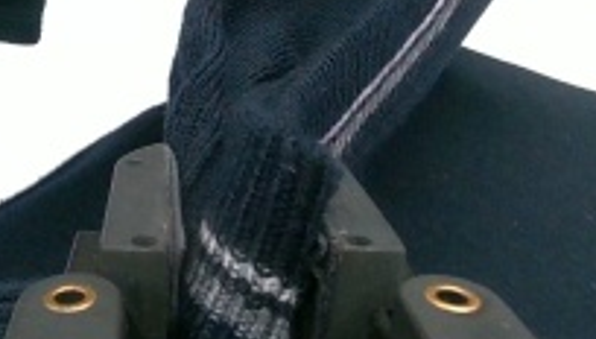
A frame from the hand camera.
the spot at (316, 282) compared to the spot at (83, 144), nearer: spot at (316, 282)
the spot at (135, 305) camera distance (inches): 3.1
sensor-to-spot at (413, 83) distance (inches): 5.2
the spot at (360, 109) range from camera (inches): 4.6
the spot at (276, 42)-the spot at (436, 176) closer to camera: spot at (276, 42)
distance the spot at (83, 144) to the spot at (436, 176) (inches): 5.8
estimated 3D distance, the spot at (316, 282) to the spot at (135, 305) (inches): 1.0
